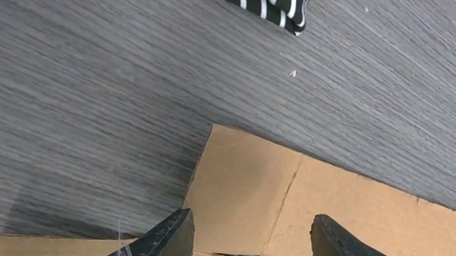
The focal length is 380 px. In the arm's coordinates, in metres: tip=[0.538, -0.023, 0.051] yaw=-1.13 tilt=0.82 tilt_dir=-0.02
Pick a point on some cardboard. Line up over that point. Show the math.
Cardboard: pixel (426, 228)
Going straight down, the gripper lands at: (219, 197)
Offset right in the image ≈ 0.142 m
Offset up in the image ≈ -0.034 m
Image right, in the arm's axes = (cos(yaw), sin(yaw)) = (cos(-1.13), sin(-1.13)) = (0.427, -0.904)
Image up, in the arm's axes = (-sin(yaw), cos(yaw)) = (0.904, 0.427)
Move = offset right × image right + offset up × image up = 0.142 × (0.427, -0.904) + (-0.034) × (0.904, 0.427) = (0.030, -0.143) m
Target = tip + move = (0.538, -0.023) + (0.030, -0.143) = (0.568, -0.166) m
Length of the move = √(0.030² + (-0.143)²) = 0.146 m
Lined up before the move (within 0.02 m)? 0.146 ≥ 0.02, so no
